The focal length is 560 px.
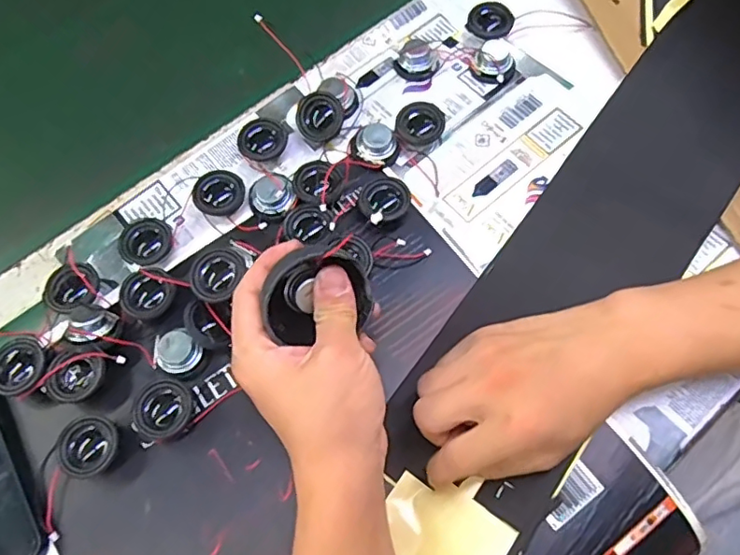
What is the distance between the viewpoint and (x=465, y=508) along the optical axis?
327 mm

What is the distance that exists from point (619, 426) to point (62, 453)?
13.11 inches

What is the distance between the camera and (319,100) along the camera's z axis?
1.366ft

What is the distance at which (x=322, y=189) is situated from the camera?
393mm

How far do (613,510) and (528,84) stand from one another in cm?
31.1

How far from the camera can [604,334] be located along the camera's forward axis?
30.8 centimetres

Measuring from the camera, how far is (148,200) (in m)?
0.415

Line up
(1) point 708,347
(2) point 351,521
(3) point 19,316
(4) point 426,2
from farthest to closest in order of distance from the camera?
(4) point 426,2, (3) point 19,316, (1) point 708,347, (2) point 351,521

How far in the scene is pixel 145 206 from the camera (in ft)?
1.355

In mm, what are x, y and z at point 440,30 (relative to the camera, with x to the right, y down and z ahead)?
(59, -208, 472)

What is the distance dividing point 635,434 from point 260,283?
0.792ft

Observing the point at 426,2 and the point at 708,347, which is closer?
the point at 708,347

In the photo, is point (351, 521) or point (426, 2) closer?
point (351, 521)

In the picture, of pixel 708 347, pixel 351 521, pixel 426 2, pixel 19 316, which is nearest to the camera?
pixel 351 521

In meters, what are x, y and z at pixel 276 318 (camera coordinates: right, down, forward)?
(-0.051, 0.022, 0.307)

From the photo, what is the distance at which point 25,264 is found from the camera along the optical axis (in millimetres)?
404

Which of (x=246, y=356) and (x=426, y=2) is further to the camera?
(x=426, y=2)

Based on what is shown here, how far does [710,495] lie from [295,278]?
43.0 cm

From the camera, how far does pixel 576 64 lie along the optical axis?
44.7cm

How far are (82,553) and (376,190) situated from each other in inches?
11.42

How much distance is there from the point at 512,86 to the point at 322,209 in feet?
0.616

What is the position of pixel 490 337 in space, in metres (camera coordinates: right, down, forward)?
(0.069, 0.035, 0.322)

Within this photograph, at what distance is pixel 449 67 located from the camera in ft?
1.483
